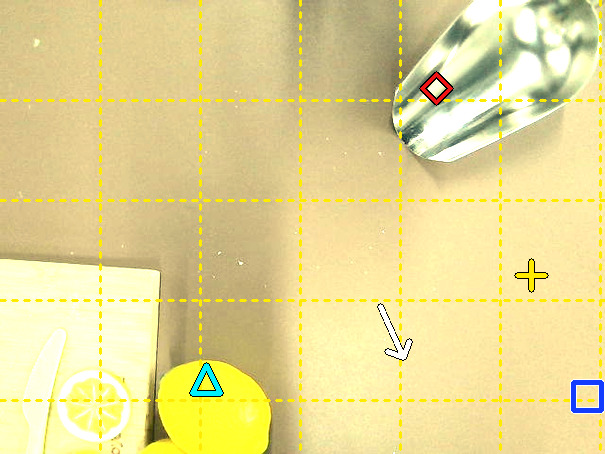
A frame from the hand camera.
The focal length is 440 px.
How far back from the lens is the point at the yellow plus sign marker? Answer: 35.2 cm.
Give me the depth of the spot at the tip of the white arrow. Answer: 35.8 cm.
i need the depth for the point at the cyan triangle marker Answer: 31.9 cm.
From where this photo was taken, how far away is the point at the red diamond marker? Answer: 32.9 cm.
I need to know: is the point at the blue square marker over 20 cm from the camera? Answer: Yes.
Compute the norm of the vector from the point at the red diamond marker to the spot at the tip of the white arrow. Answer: 21.4 cm.
